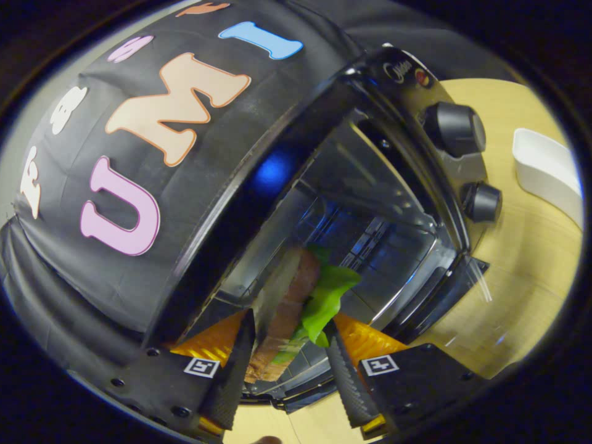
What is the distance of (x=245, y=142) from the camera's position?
19.27 inches

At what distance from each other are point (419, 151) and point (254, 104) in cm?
53.6

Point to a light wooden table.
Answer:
(522,277)

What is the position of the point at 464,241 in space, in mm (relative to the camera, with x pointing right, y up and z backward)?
(131, -15, -116)

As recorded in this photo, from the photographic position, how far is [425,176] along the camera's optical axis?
87mm

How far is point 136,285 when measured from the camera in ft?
1.641

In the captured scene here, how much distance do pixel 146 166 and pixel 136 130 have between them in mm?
132

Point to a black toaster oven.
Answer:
[325, 124]

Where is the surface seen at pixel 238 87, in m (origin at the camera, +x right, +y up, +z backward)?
(-0.154, 0.433, -0.424)

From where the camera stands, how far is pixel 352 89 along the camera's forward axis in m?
0.061

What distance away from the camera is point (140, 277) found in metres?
0.499

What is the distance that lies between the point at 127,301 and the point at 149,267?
0.771 feet

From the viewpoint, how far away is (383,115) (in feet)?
0.220

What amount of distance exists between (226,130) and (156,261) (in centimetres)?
48.8

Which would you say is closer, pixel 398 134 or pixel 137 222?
pixel 398 134

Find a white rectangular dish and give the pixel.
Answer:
(547,169)

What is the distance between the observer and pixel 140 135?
1.228ft

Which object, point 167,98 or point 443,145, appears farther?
point 167,98

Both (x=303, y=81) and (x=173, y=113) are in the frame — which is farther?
(x=303, y=81)

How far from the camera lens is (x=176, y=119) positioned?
1.308 feet
